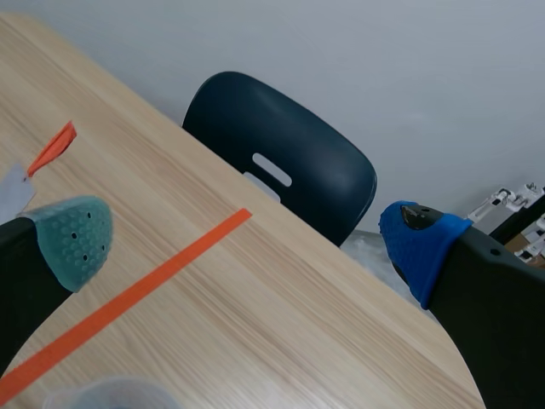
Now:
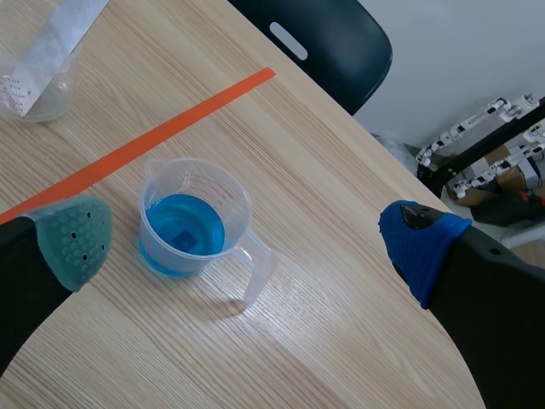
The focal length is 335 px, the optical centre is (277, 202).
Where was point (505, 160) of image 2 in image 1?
[525, 250]
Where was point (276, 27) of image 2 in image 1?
[258, 158]
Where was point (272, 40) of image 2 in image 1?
[252, 173]
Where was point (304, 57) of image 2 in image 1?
[289, 184]
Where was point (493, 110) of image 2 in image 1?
[498, 201]
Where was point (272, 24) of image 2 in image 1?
[255, 155]
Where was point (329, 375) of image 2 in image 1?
out of view
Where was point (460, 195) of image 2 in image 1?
hidden
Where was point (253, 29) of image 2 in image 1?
[227, 168]
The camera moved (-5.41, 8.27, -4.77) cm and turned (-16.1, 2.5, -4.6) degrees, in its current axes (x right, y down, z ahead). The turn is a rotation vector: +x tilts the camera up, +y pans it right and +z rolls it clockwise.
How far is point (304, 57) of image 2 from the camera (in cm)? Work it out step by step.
Match in image 1: (289, 184)
Lens distortion: small
Without the rotation = (289, 184) rotated by (16.1, -2.5, 4.6) degrees = (280, 86)
Disparity in y = 86 − 57 = 29 px
Pixels from centre = 86 − 202 = -116 px
Depth = (focal length × move down − pixels from centre × move ahead) ÷ disparity = (335 × 8.27 − (-116) × (-4.77)) ÷ 29 = (2770.45 − 553.32) ÷ 29 = 2217.13 ÷ 29 = 76.5 cm
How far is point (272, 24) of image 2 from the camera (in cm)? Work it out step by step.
Match in image 1: (255, 155)
Lens distortion: small
Without the rotation = (255, 155) rotated by (16.1, -2.5, 4.6) degrees = (246, 49)
Disparity in x = 246 − 272 = -26 px
Pixels from centre = 246 − 277 = -31 px
Depth = (focal length × move right − pixels from centre × move ahead) ÷ disparity = (335 × (-5.41) − (-31) × (-4.77)) ÷ (-26) = (-1812.35 − 147.87) ÷ (-26) = -1960.22 ÷ (-26) = 75.4 cm
